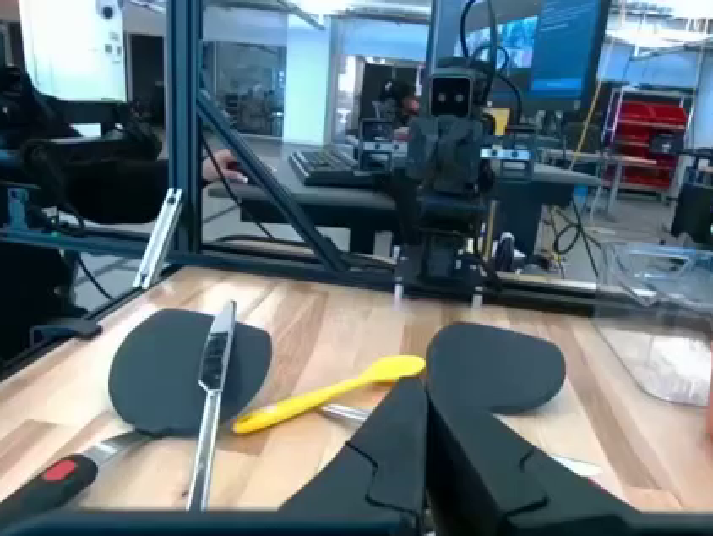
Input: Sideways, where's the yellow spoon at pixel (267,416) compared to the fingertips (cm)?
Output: Left: 9.2 cm
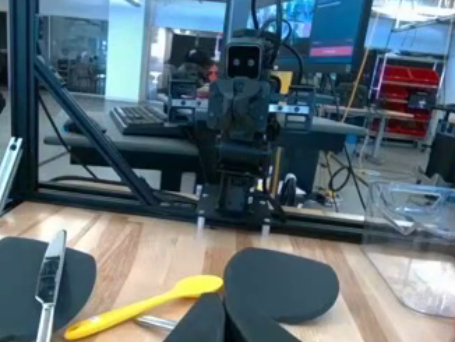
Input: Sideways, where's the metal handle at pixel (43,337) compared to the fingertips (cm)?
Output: Left: 12.2 cm
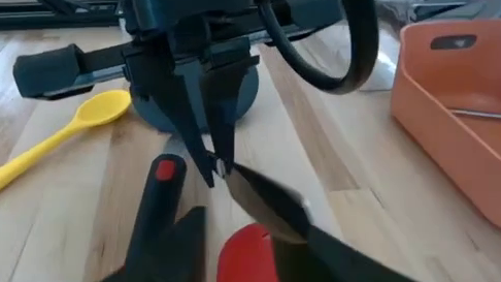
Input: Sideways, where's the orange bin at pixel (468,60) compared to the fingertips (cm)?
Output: Right: 24.9 cm
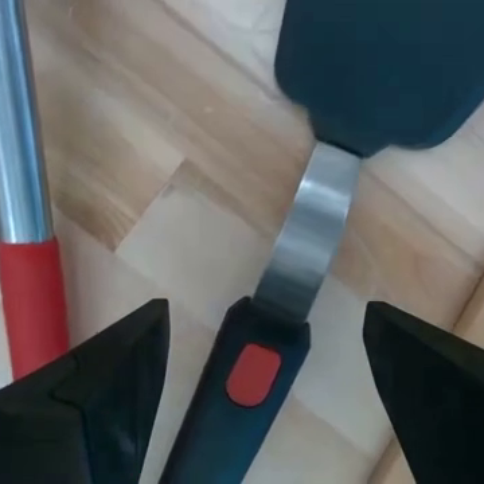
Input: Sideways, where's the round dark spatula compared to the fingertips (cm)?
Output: Right: 3.9 cm
